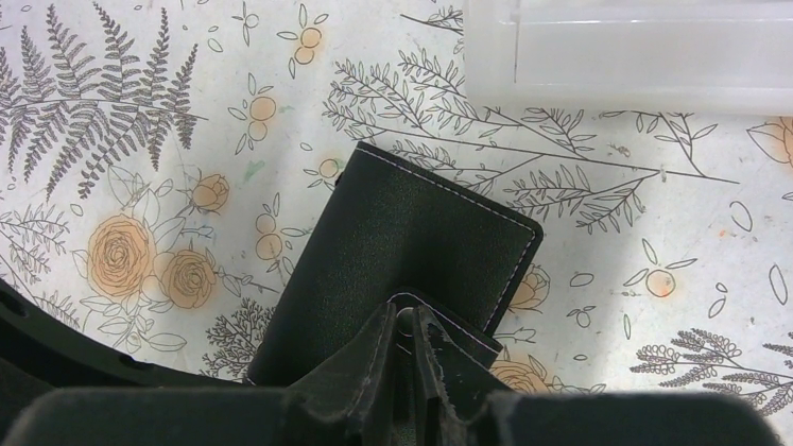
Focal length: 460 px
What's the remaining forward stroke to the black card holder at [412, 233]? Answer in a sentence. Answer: Counting only the direction the gripper points, the black card holder at [412, 233] is ahead of the jaw tips by 2.9 cm.
